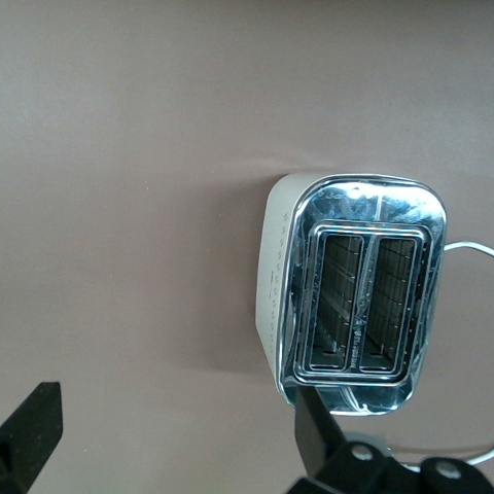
what's the side-to-side gap from the fingers to the toaster at column 360, row 298
Answer: Right by 0.164 m.
Along the gripper's pointing direction, how far is the fingertip plane from the toaster at column 360, row 298?
Answer: 0.229 m.
